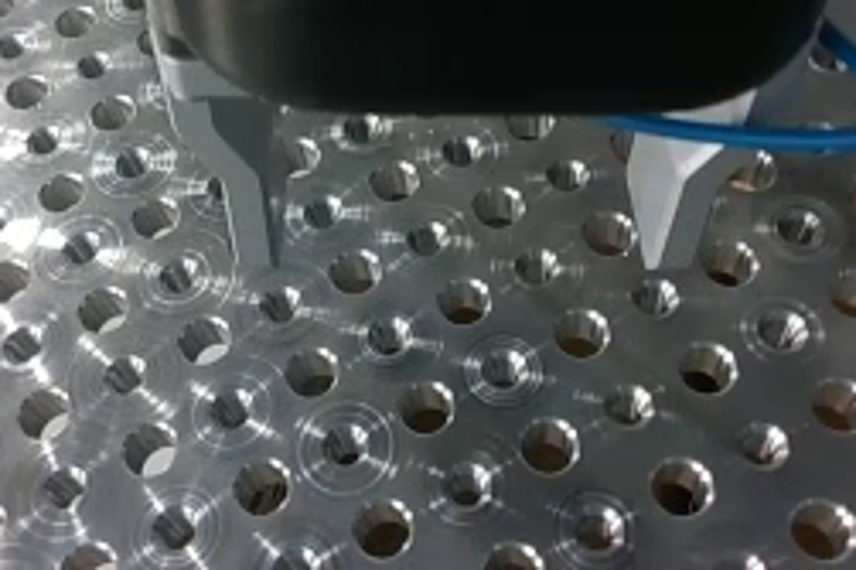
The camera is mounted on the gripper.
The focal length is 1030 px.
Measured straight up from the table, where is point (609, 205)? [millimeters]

It's 0 mm up.

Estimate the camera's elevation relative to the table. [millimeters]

The camera is at 158 mm.

